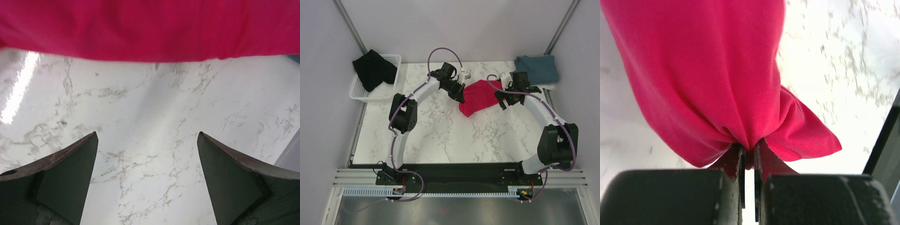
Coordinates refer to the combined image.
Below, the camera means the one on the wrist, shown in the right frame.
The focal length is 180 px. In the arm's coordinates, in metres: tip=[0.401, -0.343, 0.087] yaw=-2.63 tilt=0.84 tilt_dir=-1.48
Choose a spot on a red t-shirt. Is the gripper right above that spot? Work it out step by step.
Red t-shirt: at (712, 75)
Going straight down, the gripper lands at: (725, 121)
Offset right in the image: about -0.030 m
Offset up in the image: about 0.048 m
Image right, in the arm's axes = (cos(yaw), sin(yaw)) = (cos(-2.63), sin(-2.63)) = (-0.872, -0.490)
Image up, in the arm's axes = (-sin(yaw), cos(yaw)) = (0.490, -0.872)
Move = offset right * image right + offset up * image up = -0.030 * (-0.872, -0.490) + 0.048 * (0.490, -0.872) = (0.050, -0.027) m
Goal = tip + move = (0.401, -0.343) + (0.050, -0.027) = (0.451, -0.370) m
Length of the move = sqrt(0.050^2 + (-0.027)^2) = 0.057 m
Lined up (within 0.02 m)? 0.057 >= 0.02, so no
